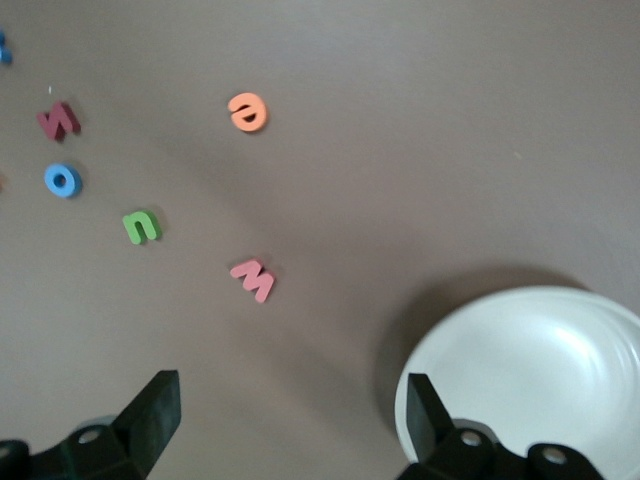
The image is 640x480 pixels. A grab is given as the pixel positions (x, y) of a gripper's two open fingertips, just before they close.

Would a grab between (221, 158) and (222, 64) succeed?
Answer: No

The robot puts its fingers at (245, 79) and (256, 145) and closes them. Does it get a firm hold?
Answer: Yes

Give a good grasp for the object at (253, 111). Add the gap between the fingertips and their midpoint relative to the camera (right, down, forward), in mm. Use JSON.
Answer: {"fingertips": [[246, 145], [254, 79]], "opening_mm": 45, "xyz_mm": [-51, -91, 274]}

